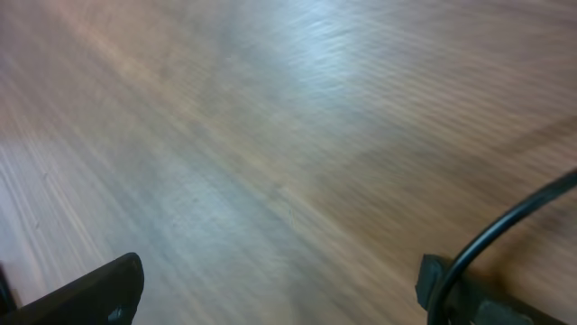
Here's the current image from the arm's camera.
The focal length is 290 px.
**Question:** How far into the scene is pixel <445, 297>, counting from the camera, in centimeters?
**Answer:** Its depth is about 8.3 cm.

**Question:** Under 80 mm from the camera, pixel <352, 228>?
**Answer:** no

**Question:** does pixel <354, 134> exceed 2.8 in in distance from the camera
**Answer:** yes

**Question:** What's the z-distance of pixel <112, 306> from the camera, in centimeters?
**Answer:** The depth is 7.9 cm.

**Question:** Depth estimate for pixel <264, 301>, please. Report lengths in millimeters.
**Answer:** Close to 139 mm.

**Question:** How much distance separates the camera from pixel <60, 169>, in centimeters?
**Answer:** 26.3 cm, roughly.

